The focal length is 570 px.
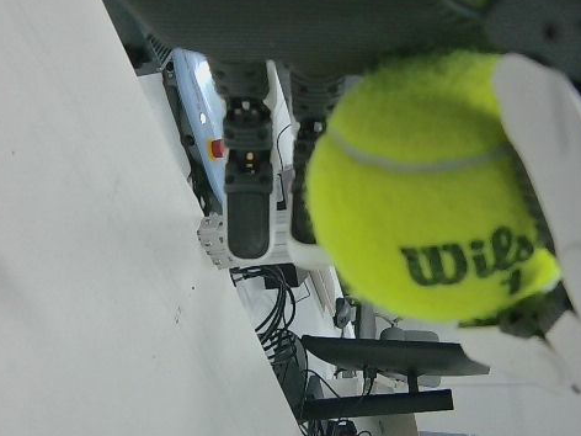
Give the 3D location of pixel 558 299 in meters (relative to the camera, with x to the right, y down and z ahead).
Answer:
(0.052, 0.016, 0.109)

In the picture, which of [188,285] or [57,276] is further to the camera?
[188,285]

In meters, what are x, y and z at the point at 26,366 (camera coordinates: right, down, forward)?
(-0.193, 0.108, 0.426)

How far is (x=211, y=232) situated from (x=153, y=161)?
0.395 ft

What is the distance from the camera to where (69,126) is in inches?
19.56

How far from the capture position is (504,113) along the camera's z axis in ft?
0.30

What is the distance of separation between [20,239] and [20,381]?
0.10 meters

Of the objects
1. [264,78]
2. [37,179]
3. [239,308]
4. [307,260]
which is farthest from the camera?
[239,308]

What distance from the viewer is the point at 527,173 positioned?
4.05 inches

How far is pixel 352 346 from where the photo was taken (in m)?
1.08

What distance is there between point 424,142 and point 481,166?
0.45 inches

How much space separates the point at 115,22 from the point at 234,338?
419 mm

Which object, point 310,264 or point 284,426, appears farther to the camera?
point 284,426

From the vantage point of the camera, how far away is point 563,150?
86 mm

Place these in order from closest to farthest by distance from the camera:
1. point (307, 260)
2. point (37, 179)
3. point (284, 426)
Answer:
point (307, 260)
point (37, 179)
point (284, 426)

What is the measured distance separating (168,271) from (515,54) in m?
0.57

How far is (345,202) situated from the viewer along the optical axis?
0.383ft

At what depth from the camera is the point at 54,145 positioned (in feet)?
1.57

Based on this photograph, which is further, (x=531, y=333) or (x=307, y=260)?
(x=307, y=260)

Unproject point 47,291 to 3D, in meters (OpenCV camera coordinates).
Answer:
(-0.189, 0.057, 0.453)

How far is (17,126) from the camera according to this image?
17.34 inches

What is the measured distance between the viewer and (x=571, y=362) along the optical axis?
0.11m
